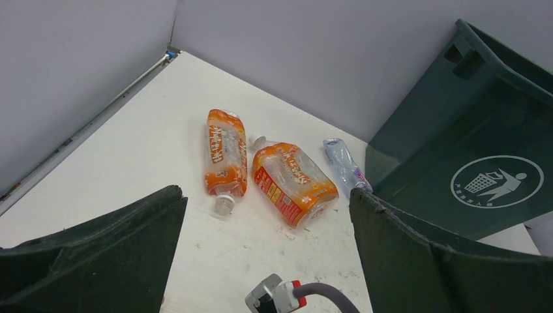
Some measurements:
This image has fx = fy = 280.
- On which side should I place a label so it stays clear of the bin located at (x=460, y=149), right or left?
- Left
- Sweeping your eyes across from the left edge, would the bin located at (x=460, y=149) be seen after or before the midpoint?
- After
